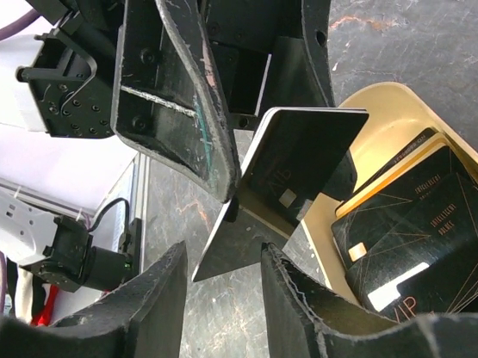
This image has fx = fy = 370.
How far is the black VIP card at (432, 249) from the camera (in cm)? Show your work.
Real size ≈ 5.2 cm
Opposite edges: (403, 219), (476, 295)
Size in pixels = √((476 - 403)² + (295 - 219)²) = 105 px
Depth = focal length · real size / size in pixels = 370 · 5.2 / 105 = 18.3 cm
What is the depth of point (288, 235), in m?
0.164
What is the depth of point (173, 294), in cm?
10.6
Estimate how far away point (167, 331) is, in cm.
9.6
